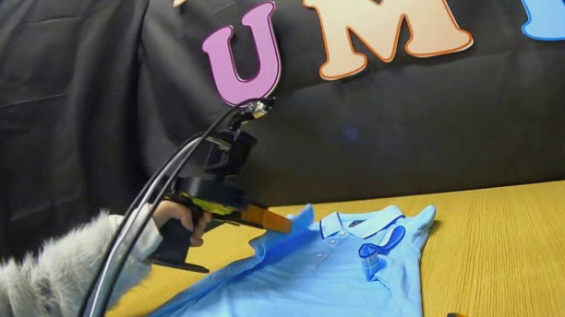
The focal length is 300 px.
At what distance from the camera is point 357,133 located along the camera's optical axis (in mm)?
682

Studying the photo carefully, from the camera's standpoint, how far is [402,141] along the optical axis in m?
0.621

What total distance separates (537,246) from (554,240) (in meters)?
0.031

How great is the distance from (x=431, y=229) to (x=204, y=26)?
0.946m

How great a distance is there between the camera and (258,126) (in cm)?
83.7

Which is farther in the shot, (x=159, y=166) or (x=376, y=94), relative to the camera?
(x=159, y=166)

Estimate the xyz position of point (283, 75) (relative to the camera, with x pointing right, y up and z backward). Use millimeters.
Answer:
(-7, 250, -758)

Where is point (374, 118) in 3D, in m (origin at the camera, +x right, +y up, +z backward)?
(0.206, 0.108, -0.649)

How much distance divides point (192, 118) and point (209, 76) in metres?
0.160

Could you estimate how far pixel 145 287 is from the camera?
0.480 metres

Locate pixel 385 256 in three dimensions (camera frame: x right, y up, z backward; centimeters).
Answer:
(12.9, -14.4, -34.3)

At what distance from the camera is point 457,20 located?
49.7 cm

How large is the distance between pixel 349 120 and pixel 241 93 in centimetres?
33.3

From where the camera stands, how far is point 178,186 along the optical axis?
13.29 inches

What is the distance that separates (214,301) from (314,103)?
553 millimetres

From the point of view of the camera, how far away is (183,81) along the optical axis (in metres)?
0.938

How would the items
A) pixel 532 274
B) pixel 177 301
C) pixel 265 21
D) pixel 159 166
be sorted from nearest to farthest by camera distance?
pixel 532 274
pixel 177 301
pixel 265 21
pixel 159 166

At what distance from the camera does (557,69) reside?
1.251 feet

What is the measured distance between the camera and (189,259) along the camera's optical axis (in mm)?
585

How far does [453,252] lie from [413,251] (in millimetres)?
55

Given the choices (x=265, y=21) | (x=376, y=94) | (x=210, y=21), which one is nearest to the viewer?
(x=376, y=94)

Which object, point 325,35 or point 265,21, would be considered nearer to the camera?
point 325,35

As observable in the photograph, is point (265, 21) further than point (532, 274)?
Yes
